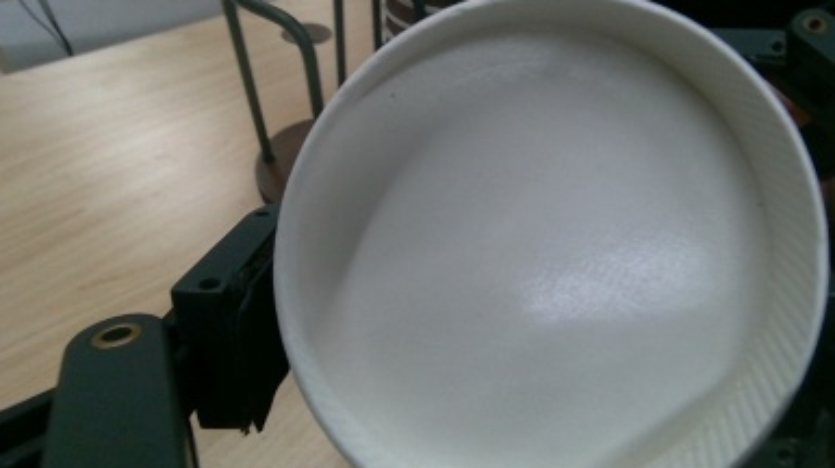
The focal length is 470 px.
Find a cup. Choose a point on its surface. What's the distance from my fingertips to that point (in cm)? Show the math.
Where the fingertips would meet: pixel (475, 229), depth: about 11.2 cm
Cup: pixel (549, 245), depth: about 8.1 cm
Forward = object depth - fingertip depth = 8.1 - 11.2 = -3.1 cm
Right of the fingertips: about 1.0 cm
Down from the fingertips: about 0.2 cm
Distance = sqrt(forward^2 + right^2 + down^2) = sqrt((-3.1)^2 + 1.0^2 + 0.2^2) = 3.3 cm
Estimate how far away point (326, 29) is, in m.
0.473
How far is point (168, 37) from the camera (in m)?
0.436
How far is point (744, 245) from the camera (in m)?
0.076
